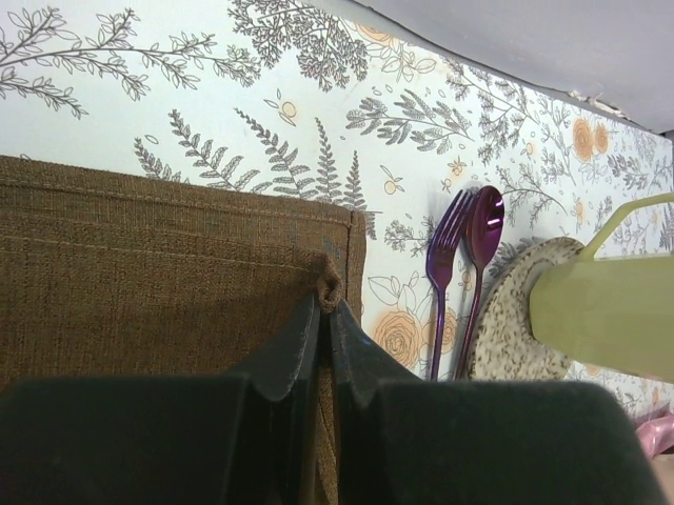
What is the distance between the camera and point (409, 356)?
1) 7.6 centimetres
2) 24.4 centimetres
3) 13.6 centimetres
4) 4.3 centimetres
2
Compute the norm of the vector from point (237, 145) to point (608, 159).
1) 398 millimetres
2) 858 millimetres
1
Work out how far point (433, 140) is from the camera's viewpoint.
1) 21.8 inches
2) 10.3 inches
2
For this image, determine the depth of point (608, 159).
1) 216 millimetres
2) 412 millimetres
2
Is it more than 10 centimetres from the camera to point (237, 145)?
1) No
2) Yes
2
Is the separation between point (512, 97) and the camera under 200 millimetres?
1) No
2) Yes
1
